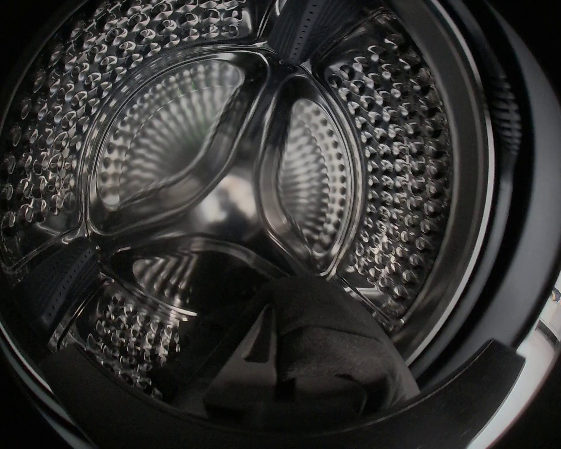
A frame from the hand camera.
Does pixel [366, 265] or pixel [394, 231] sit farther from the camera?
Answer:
pixel [366, 265]
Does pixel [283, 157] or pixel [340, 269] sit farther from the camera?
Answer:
pixel [340, 269]
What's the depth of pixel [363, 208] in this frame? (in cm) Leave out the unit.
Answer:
27.7
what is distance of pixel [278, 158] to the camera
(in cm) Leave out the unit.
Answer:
21.2
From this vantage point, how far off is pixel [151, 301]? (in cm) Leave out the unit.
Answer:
20.3
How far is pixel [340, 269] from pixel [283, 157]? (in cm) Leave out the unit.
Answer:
25.5
